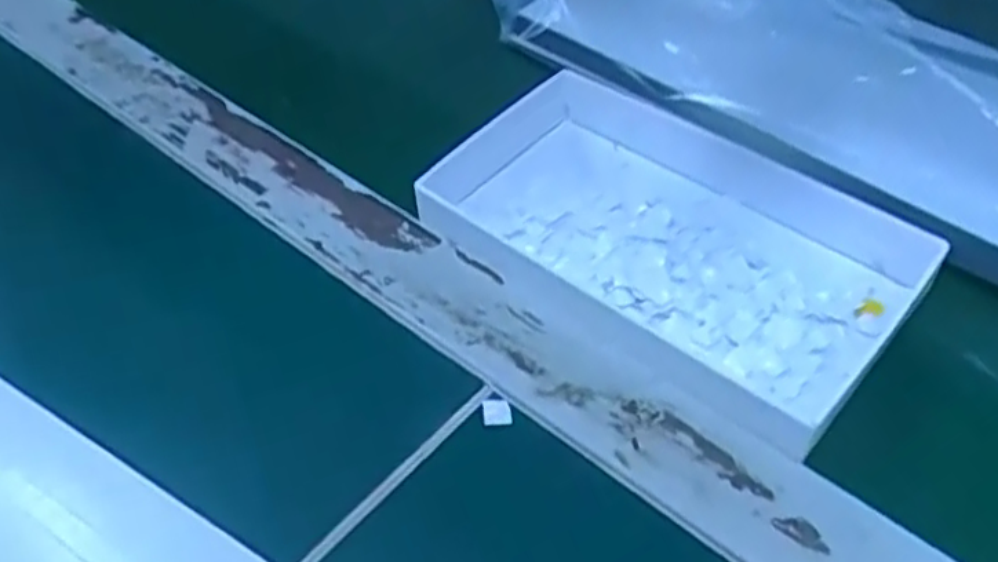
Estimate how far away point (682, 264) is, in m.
0.325
